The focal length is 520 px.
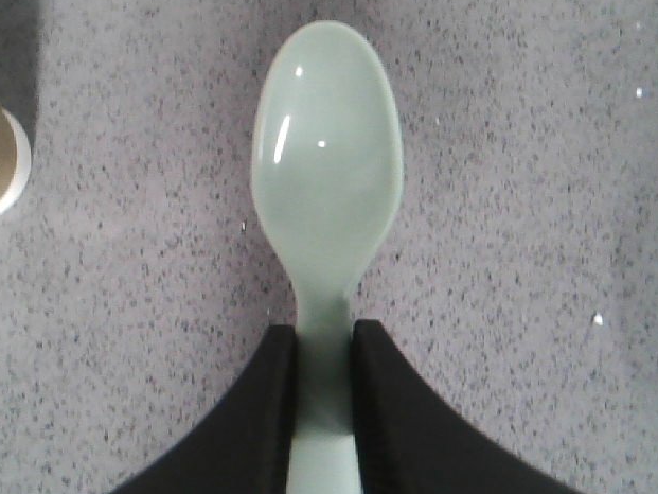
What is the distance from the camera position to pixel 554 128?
0.838 feet

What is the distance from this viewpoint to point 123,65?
0.25 metres

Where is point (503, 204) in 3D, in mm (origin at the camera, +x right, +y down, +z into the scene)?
(84, -21, 255)

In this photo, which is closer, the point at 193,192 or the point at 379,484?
the point at 379,484

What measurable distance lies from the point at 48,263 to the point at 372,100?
189mm

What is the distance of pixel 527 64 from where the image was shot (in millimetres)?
255

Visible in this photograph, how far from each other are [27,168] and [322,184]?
0.18 metres

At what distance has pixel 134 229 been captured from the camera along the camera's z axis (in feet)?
0.82

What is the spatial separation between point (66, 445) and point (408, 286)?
178mm

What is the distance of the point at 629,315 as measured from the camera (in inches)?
10.09

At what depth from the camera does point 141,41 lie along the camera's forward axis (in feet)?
0.82

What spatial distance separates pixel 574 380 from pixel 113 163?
241 millimetres

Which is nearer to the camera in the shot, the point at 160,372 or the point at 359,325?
the point at 359,325

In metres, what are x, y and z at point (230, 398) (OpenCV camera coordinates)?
(-0.016, 0.024, 0.086)

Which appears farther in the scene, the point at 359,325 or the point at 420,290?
the point at 420,290

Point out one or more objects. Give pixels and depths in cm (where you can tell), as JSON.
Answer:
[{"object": "cup", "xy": [7, 164]}, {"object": "spoon", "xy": [327, 175], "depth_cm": 13.1}]

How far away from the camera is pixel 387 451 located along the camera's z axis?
3.01 inches

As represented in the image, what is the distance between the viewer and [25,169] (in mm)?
244
